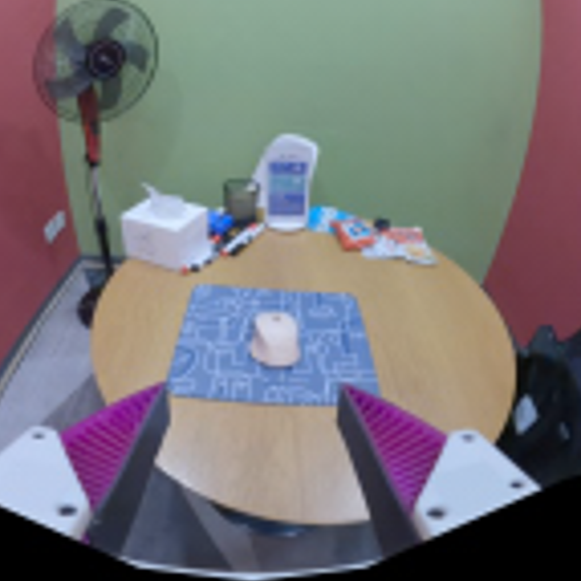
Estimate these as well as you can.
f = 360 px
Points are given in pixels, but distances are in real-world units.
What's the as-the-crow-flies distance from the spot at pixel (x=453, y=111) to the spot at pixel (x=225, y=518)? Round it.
186 cm
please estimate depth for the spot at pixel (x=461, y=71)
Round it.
126 cm
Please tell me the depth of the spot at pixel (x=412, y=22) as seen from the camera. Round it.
114 cm
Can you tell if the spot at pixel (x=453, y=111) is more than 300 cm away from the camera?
No
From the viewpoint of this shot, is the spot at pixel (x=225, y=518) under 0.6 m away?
No
